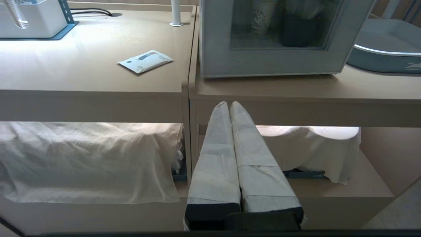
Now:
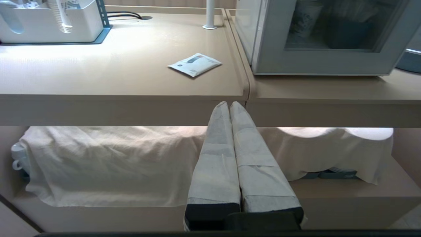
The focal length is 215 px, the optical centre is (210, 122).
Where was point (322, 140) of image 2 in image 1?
[286, 139]
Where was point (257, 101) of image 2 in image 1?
[199, 98]
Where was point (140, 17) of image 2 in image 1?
[110, 14]
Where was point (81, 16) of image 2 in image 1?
[36, 12]
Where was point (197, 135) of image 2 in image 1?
[159, 133]
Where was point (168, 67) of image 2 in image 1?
[117, 63]
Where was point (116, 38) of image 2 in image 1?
[77, 34]
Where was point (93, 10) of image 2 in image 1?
[52, 5]
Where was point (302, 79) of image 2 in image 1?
[251, 77]
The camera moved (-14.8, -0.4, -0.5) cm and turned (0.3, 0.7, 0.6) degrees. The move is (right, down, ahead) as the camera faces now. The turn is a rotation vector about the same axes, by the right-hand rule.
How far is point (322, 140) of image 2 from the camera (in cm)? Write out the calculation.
Same point in image 1: (286, 139)
Lens distortion: small
With the camera's turn undone = (286, 139) rotated by (-0.3, -0.7, -0.6) degrees = (283, 139)
Shift in x = 283 - 322 = -39 px
Pixels from centre = 283 - 210 = 73 px
Depth = (focal length · move right - pixels from centre · move ahead) / shift = (215 · (-14.8) - 73 · (-0.5)) / (-39) = (-3182 - (-36.5)) / (-39) = -3145.5 / (-39) = 80.7 cm
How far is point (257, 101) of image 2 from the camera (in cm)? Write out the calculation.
Same point in image 1: (199, 98)
Lens distortion: small
With the camera's turn undone = (199, 98) rotated by (-0.3, -0.7, -0.6) degrees = (196, 99)
Shift in x = 196 - 257 = -61 px
Pixels from centre = 196 - 210 = -14 px
Depth = (focal length · move right - pixels from centre · move ahead) / shift = (215 · (-14.8) - (-14) · (-0.5)) / (-61) = (-3182 - 7) / (-61) = -3189 / (-61) = 52.3 cm
